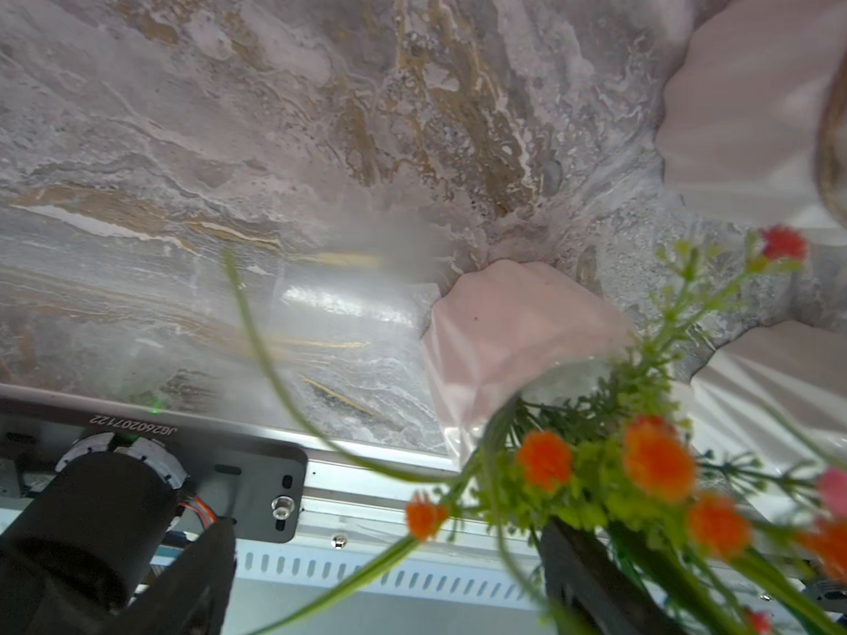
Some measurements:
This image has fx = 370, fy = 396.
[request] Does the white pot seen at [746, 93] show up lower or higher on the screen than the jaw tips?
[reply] In the image, the white pot seen at [746, 93] appears higher than the jaw tips.
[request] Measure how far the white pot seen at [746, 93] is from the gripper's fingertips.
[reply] Around 17.5 centimeters, I'd say.
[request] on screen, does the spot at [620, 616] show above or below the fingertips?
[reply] In the photo, the spot at [620, 616] is below the fingertips.
